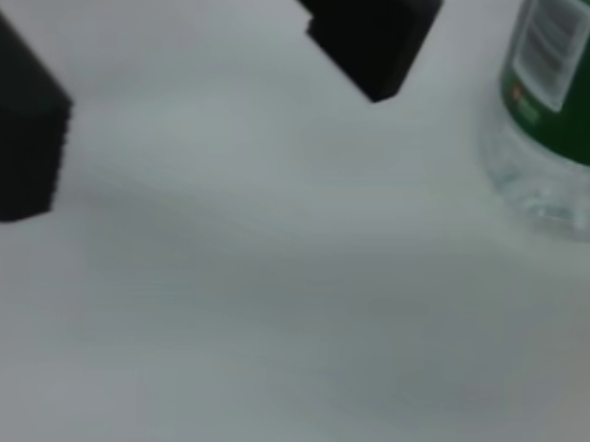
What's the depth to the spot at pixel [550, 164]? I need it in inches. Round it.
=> 11 inches.
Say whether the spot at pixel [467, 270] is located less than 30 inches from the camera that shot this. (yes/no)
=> Yes.
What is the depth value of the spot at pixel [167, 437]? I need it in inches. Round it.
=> 9 inches.
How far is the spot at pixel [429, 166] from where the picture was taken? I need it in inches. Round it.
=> 12 inches.
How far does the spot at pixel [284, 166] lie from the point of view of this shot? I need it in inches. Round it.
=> 12 inches.
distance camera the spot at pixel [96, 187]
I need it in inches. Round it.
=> 11 inches.
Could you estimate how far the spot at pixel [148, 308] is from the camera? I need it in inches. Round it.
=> 10 inches.
